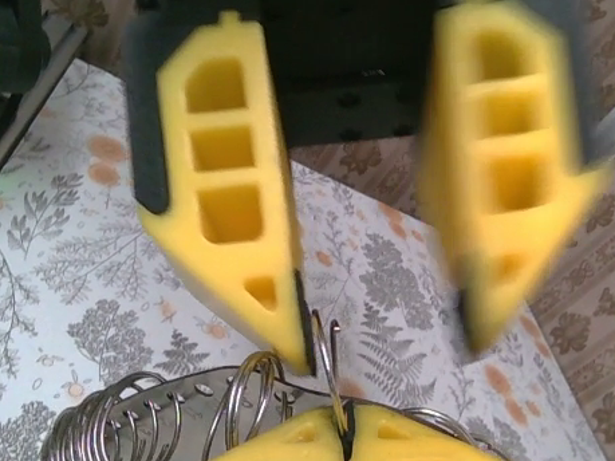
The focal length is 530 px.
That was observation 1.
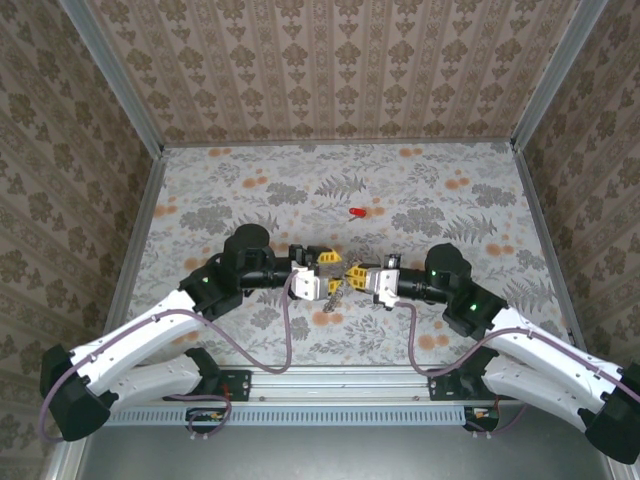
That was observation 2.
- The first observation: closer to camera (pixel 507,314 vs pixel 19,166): pixel 507,314
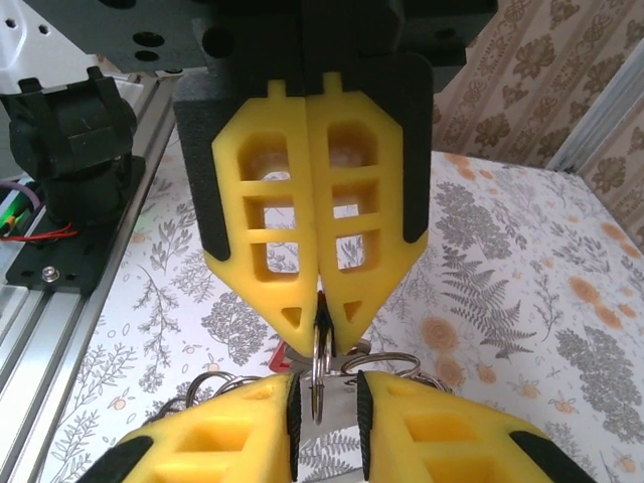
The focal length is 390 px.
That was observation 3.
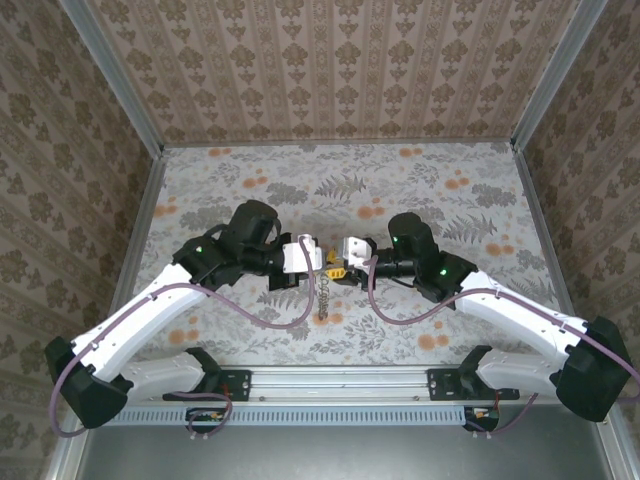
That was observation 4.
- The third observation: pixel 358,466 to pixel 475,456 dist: 11 in
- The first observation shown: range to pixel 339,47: 5 in
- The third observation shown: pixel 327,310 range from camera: 4 in
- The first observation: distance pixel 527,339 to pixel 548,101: 28 in
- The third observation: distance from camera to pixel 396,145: 3 in
